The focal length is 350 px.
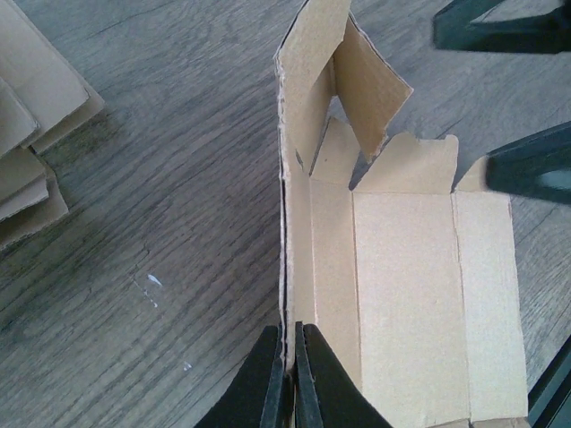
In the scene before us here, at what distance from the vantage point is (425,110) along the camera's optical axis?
313mm

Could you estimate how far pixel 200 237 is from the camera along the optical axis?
0.258m

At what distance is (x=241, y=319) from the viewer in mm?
250

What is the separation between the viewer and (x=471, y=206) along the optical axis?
0.879ft

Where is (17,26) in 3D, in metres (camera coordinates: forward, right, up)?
(0.259, -0.197, 0.138)

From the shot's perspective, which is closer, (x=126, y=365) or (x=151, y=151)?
(x=126, y=365)

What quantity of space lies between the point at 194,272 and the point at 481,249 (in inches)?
8.58

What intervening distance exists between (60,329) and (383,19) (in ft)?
1.204

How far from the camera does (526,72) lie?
13.47 inches

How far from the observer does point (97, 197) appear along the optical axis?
0.828 feet

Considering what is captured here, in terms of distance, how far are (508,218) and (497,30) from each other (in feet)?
0.582

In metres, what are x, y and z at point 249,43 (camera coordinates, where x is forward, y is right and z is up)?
(0.299, -0.031, 0.145)

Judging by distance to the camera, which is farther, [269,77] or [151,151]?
[269,77]

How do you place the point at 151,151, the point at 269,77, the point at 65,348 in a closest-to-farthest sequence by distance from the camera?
the point at 65,348 → the point at 151,151 → the point at 269,77

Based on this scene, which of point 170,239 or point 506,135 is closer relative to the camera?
point 170,239

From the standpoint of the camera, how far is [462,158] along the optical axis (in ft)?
1.013

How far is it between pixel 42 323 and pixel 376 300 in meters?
0.224

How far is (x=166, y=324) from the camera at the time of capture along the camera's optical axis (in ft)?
0.791

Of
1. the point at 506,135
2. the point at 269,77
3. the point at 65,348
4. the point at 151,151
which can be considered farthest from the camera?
the point at 506,135

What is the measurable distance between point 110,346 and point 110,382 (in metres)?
0.023

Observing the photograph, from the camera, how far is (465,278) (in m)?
0.260

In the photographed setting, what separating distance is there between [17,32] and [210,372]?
28.3cm

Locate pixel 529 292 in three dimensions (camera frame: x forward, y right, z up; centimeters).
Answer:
(29.0, 20.5, -6.6)
